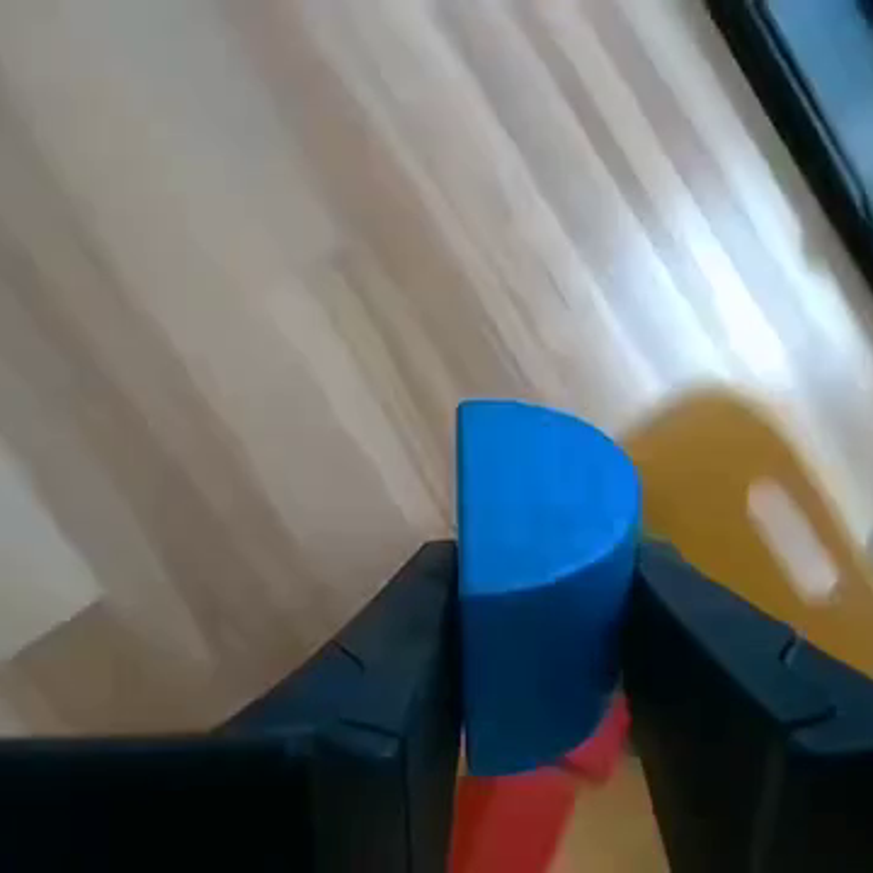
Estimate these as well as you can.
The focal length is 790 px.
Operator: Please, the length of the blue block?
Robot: 5 cm
